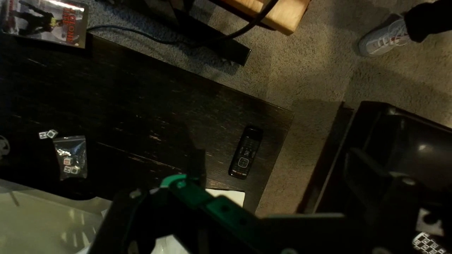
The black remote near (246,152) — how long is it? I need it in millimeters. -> 161 mm or so.
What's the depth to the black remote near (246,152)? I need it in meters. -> Estimated at 0.751 m.
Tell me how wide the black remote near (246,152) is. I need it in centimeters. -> The black remote near (246,152): about 5.8 cm.
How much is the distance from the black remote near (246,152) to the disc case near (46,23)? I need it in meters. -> roughly 0.604 m
